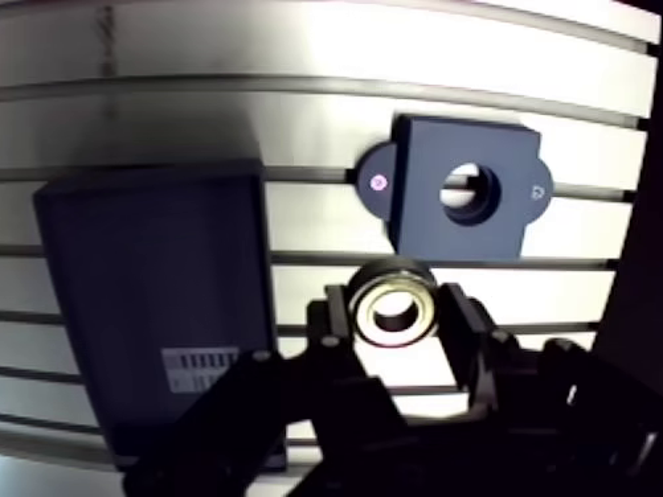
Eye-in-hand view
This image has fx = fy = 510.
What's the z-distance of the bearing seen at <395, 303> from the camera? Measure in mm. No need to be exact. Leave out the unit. 178
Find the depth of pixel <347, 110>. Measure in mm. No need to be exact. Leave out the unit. 265
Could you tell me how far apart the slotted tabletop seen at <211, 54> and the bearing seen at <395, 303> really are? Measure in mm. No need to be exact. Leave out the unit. 162
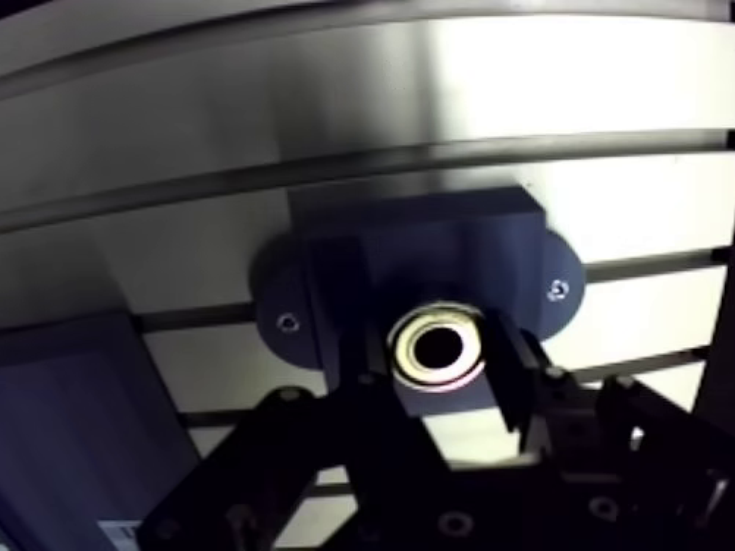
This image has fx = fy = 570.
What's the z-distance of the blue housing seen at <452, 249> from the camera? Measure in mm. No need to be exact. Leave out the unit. 174
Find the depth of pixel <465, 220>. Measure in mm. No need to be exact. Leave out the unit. 169
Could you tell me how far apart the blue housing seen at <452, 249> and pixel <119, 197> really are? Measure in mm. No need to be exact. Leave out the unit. 117
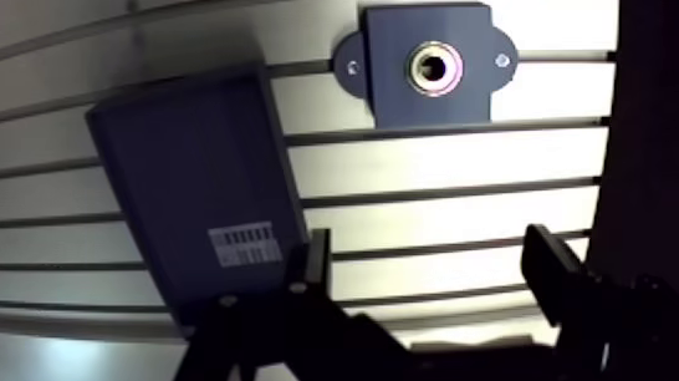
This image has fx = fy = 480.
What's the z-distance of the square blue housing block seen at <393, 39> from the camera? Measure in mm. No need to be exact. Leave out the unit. 266
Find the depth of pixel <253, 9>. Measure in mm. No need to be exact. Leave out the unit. 282
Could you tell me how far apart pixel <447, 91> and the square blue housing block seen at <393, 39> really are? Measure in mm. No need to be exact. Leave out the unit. 46
